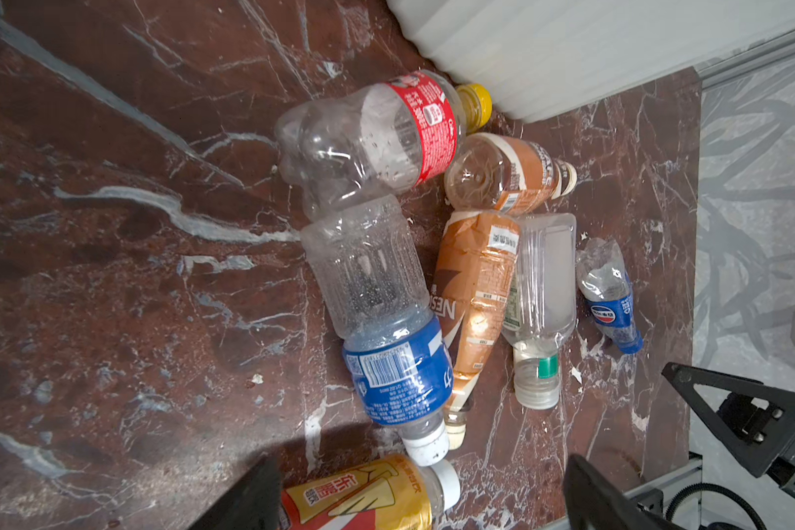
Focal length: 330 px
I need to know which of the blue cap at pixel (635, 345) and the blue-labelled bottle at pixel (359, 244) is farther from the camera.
The blue cap.

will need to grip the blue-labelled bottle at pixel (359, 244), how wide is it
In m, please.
Somewhere near 0.059 m.

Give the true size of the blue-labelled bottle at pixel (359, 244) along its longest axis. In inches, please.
6.2 in end to end.

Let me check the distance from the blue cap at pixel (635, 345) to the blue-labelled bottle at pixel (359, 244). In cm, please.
I get 40.5 cm.

